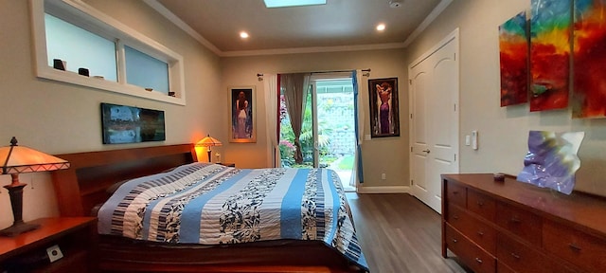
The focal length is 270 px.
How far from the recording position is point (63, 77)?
200 centimetres

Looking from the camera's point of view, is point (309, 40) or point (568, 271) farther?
point (309, 40)

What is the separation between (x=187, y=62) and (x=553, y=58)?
3.96 m

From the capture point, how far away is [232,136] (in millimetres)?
5141

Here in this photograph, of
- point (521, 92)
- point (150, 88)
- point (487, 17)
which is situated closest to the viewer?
point (521, 92)

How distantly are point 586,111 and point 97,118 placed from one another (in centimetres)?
349

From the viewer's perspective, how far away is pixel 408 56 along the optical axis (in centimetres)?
475

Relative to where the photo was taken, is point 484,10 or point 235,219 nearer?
point 235,219

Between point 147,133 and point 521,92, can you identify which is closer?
point 521,92

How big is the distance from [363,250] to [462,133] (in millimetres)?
1717

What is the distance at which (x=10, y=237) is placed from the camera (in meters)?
1.45

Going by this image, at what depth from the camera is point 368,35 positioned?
437 cm

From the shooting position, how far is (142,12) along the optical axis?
9.68 feet

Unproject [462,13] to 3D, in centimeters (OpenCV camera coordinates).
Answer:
(174, -134, 295)

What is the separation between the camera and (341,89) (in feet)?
16.7

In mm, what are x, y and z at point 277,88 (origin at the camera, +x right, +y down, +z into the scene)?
(-461, -878, 4961)

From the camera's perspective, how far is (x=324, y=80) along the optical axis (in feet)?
16.3

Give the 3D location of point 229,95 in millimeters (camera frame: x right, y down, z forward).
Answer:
(-1390, -780, 5117)

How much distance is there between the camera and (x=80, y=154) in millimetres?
2080

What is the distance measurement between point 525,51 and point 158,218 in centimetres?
299

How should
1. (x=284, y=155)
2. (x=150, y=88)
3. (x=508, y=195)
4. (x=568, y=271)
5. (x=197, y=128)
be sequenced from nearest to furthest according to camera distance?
(x=568, y=271), (x=508, y=195), (x=150, y=88), (x=197, y=128), (x=284, y=155)

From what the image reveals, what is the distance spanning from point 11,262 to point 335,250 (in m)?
1.82

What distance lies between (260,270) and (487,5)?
9.90 ft
